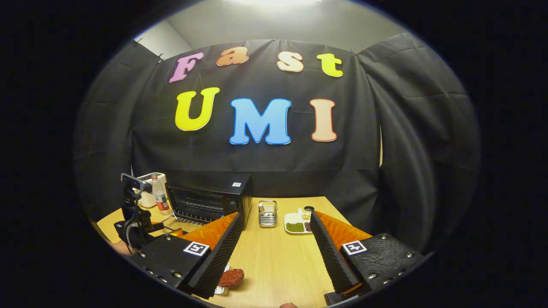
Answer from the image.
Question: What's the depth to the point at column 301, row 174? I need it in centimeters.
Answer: Estimated at 79.3 centimeters.

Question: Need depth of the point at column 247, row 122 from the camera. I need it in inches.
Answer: It's roughly 30.0 inches from the lens.

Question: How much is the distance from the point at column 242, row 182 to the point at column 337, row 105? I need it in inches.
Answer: The distance is about 29.8 inches.

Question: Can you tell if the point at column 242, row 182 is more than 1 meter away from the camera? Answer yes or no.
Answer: no

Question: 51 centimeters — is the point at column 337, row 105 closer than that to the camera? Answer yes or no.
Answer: no

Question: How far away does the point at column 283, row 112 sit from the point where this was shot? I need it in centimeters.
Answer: Somewhere near 76.4 centimeters.

